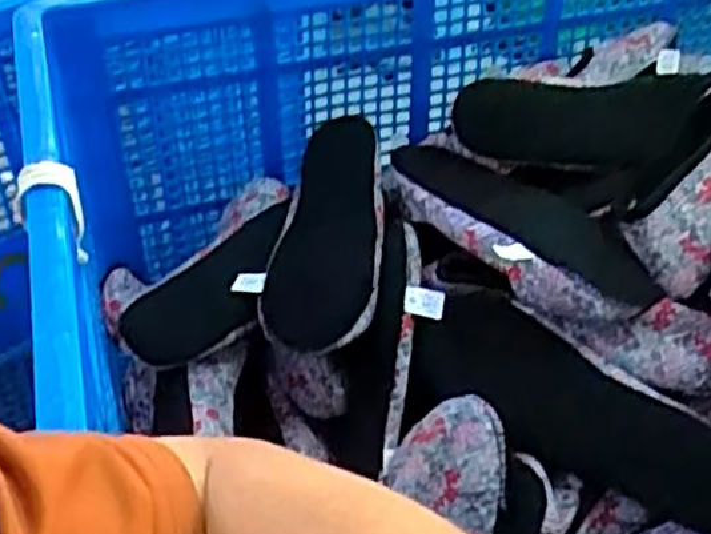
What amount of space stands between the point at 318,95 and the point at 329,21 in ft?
0.253

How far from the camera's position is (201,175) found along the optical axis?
940 mm

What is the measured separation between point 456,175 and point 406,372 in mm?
205

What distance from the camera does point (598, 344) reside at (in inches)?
27.93

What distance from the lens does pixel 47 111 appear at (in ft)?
2.705

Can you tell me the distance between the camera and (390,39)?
898 millimetres

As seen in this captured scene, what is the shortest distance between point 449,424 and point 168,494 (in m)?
0.449

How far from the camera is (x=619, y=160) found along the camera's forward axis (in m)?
0.842

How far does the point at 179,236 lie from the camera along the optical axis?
3.154ft

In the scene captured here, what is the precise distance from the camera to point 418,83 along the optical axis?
0.933 meters

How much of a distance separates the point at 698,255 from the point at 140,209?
0.529 metres

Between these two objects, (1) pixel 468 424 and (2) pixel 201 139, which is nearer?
(1) pixel 468 424

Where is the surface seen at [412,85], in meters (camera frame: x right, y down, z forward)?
(0.057, -0.182, 0.935)

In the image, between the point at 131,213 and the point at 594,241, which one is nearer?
the point at 594,241

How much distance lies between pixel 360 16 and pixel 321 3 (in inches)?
1.62

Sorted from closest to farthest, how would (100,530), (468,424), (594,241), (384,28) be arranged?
(100,530) → (468,424) → (594,241) → (384,28)

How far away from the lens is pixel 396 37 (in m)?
0.900

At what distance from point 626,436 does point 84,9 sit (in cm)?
56.5

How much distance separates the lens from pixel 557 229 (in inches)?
31.31

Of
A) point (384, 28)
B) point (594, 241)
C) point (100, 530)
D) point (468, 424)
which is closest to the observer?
point (100, 530)

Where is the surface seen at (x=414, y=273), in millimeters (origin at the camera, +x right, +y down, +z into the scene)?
(48, 5, 765)

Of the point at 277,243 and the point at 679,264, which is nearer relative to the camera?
the point at 679,264

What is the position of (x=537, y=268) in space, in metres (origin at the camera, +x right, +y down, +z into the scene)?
(0.133, 0.001, 0.685)
